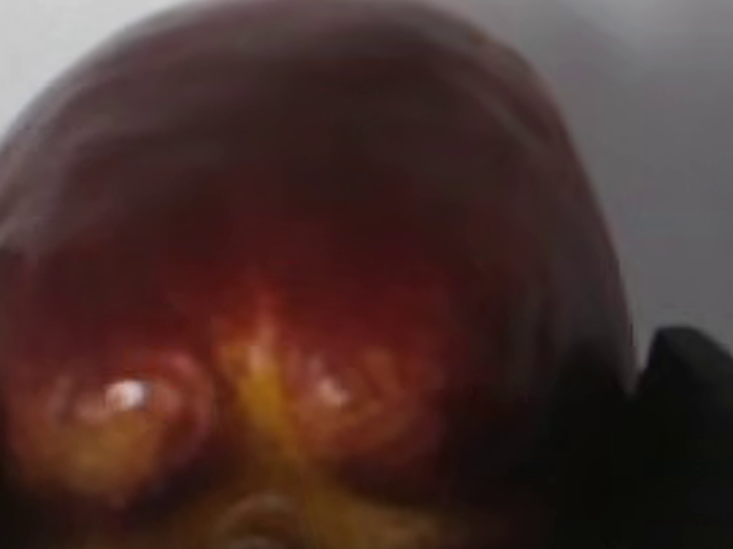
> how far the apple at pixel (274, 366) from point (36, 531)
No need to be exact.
roughly 2 cm
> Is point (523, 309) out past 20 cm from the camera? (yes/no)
no
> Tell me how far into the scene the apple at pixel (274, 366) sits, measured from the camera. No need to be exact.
Its depth is about 10 cm.
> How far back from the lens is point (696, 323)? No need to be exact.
20 cm from the camera.
